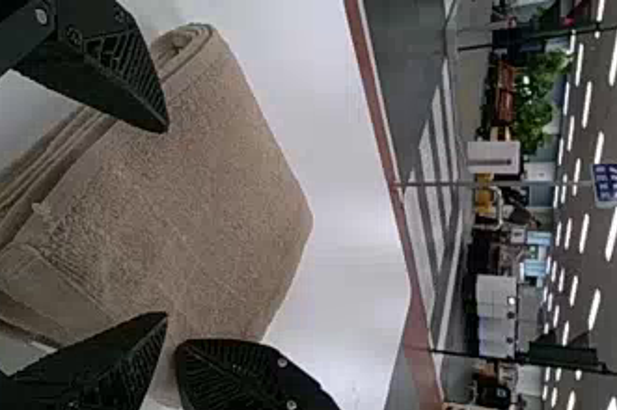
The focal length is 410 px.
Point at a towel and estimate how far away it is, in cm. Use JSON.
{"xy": [146, 222], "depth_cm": 20.7}
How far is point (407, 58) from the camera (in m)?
3.944
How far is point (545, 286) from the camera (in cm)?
764.5
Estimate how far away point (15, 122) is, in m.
0.183
